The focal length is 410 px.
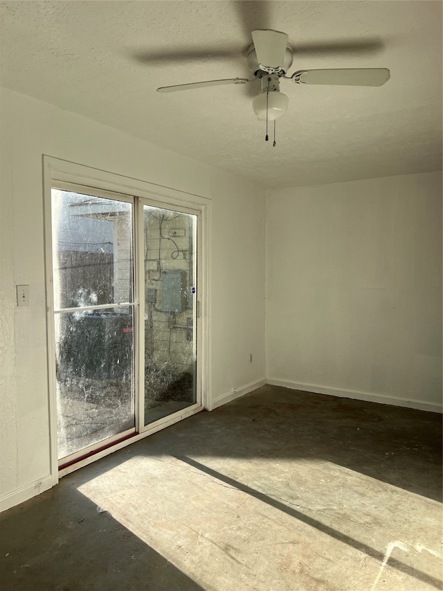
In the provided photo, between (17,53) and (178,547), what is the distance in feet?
8.90

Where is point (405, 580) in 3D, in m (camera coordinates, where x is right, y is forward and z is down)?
(0.90, 2.00, 1.38)

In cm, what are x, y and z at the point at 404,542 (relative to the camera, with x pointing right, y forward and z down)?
(101, 228, 137)

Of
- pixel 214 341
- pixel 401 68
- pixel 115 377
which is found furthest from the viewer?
pixel 214 341

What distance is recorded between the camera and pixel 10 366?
258 centimetres

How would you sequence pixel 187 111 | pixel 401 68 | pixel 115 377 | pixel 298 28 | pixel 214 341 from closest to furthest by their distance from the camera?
pixel 298 28 < pixel 401 68 < pixel 187 111 < pixel 115 377 < pixel 214 341

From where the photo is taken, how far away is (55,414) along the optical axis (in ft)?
9.34

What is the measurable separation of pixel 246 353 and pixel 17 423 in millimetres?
2875

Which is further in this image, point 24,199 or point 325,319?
point 325,319

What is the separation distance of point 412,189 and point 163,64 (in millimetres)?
3309

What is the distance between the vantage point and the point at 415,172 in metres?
4.39

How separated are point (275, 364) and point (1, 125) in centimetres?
406

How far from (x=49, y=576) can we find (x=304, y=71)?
270cm

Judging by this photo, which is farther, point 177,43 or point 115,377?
point 115,377

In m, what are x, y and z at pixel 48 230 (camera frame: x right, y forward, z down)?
(-1.16, 2.75, -0.43)

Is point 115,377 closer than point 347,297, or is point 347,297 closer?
point 115,377

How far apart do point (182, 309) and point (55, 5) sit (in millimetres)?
2753

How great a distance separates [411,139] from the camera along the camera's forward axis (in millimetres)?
3385

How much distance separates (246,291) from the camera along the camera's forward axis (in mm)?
4988

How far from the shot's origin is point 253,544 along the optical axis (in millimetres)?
2264

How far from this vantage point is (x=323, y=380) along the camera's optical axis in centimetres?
509

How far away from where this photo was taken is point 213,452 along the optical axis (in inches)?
133

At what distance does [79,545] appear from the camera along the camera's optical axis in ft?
7.41
